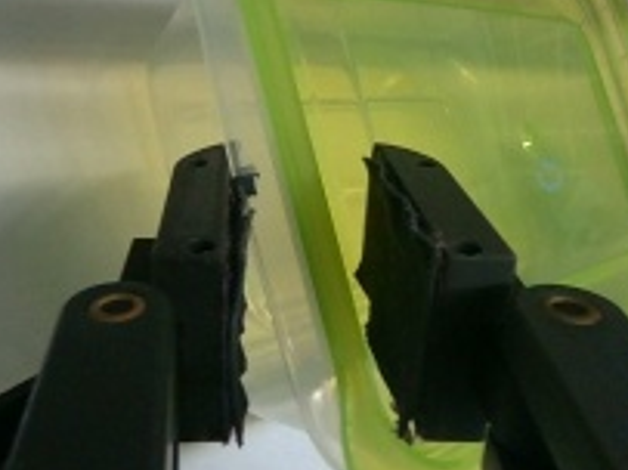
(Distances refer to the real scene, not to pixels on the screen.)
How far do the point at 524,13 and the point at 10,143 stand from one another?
0.139 meters

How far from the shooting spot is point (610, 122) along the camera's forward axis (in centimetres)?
19.9

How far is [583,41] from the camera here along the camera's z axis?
0.648ft

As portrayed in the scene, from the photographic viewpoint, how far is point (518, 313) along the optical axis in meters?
0.074

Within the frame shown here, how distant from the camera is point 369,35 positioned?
6.11 inches

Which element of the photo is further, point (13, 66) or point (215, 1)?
point (13, 66)

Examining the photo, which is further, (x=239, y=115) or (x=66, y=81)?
(x=66, y=81)

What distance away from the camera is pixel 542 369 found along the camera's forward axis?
0.219ft

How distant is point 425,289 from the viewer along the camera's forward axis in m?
0.080

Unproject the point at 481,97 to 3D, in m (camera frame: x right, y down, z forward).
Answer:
(0.043, -0.036, 0.178)

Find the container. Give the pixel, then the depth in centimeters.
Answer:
(450, 75), 17.2 centimeters

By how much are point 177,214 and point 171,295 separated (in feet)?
0.042

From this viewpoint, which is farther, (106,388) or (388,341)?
(388,341)

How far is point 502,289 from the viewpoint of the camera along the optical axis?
7.9 cm

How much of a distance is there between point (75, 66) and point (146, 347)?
102 millimetres

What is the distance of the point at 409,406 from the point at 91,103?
0.318 feet

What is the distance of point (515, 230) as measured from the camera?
0.181m

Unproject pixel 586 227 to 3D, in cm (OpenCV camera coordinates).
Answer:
(7.3, -0.3, 19.1)
